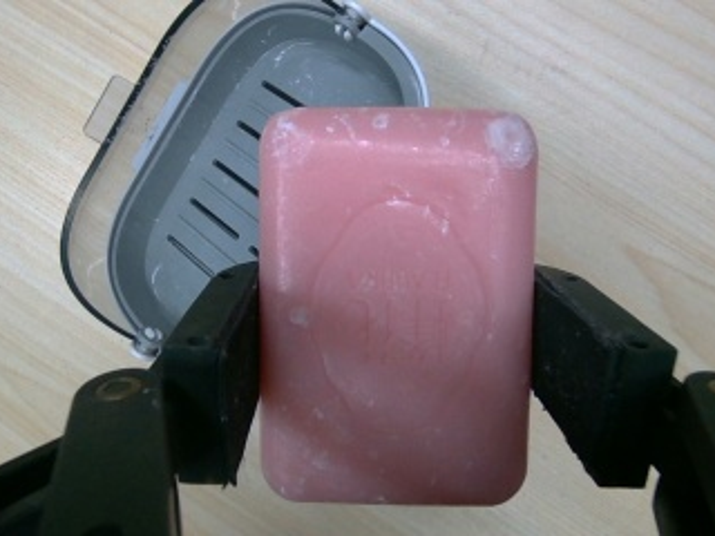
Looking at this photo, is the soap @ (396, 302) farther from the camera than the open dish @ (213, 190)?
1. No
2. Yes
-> 1.
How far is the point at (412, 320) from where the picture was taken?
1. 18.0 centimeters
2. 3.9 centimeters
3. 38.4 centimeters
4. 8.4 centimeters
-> 4.
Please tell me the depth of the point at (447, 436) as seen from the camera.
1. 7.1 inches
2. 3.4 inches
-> 2.
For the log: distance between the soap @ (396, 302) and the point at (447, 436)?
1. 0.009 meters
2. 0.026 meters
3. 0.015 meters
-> 2.
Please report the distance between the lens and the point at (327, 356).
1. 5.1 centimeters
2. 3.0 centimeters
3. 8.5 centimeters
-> 3.
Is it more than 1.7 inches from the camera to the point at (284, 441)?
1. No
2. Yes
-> 2.
